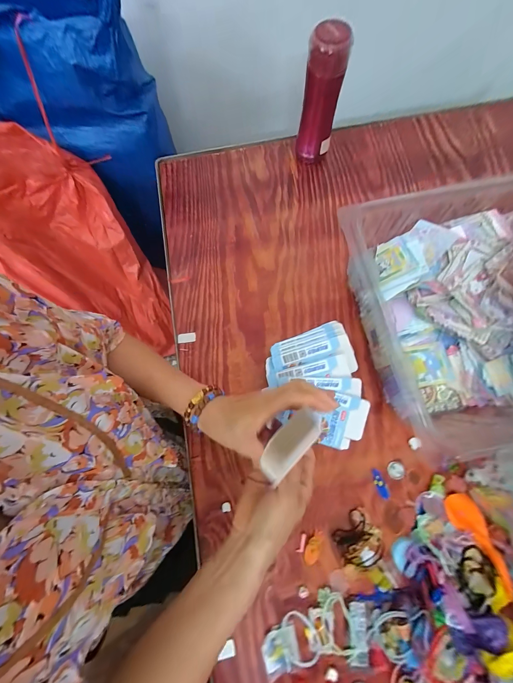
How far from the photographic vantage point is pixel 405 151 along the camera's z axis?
1.786 ft

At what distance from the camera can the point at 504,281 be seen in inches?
13.40

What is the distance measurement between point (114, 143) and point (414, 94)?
70.4 cm

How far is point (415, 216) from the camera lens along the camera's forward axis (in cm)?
37.0

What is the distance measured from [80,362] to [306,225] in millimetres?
459

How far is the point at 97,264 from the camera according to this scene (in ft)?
2.338

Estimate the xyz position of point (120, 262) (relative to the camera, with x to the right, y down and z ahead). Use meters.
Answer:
(-0.391, -0.229, 0.695)

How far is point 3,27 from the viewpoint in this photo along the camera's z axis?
393 millimetres

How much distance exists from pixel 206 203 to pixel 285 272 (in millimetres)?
257

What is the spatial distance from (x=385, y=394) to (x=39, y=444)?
0.424 m

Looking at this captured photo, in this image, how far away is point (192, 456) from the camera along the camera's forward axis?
38.6 cm

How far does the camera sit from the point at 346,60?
15.14 inches

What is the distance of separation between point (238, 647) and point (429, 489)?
337 millimetres

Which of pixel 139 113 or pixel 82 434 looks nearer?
pixel 82 434

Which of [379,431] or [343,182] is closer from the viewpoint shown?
[379,431]

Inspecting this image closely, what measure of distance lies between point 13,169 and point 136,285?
0.345 m

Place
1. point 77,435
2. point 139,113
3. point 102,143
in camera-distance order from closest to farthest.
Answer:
1. point 77,435
2. point 139,113
3. point 102,143

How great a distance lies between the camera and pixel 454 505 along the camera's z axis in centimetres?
34.8

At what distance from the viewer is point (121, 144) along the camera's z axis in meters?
0.583

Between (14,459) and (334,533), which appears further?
(334,533)

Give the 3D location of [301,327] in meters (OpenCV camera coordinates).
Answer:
(0.082, -0.026, 0.441)

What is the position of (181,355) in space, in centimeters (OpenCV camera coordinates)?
(-13.4, 2.5, 43.4)

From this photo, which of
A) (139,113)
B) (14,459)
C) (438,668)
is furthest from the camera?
(139,113)
